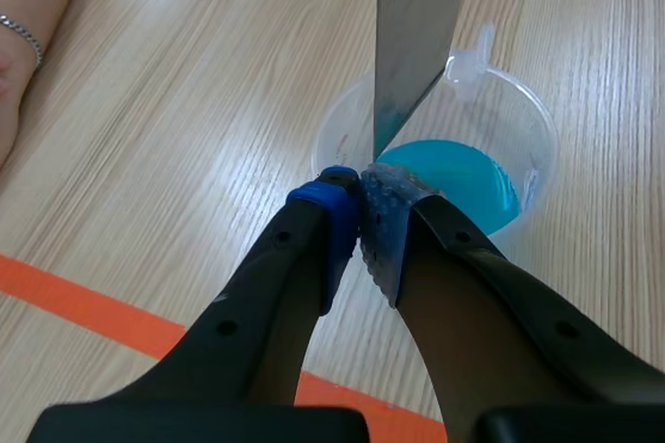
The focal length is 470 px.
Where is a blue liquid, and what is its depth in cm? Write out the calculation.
Location: (453, 167)
Edge pixels: (410, 143), (517, 215)
Size in the image = sqrt((517 - 410)^2 + (215 - 143)^2) = 129 px
Actual size: about 6.4 cm
Distance from the camera = focal length * actual size / size in the image = 470 * 6.4 / 129 = 23.3 cm
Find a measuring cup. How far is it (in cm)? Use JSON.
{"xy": [479, 108], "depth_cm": 21.6}
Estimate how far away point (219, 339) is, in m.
0.065
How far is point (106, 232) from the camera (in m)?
0.301
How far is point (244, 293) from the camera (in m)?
0.075
